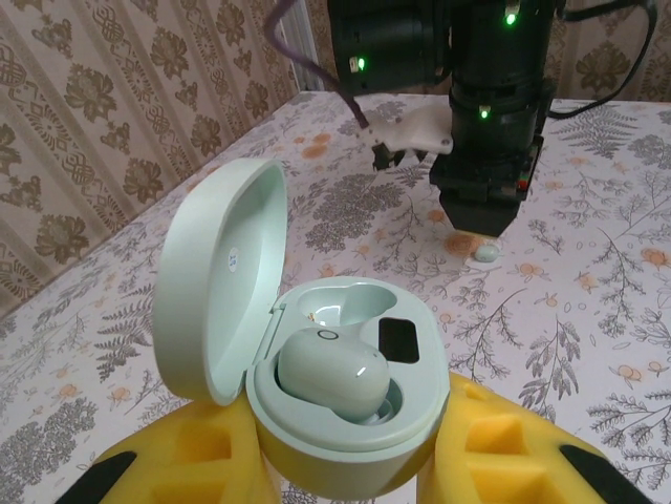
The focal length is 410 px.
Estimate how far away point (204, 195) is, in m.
0.063
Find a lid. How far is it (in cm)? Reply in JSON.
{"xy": [225, 273], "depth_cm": 8.7}
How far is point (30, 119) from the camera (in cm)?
49.0
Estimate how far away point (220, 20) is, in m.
0.682
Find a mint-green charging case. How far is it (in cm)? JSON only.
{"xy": [419, 415], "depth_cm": 6.8}
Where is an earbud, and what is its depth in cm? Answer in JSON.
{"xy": [486, 252], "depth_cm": 39.3}
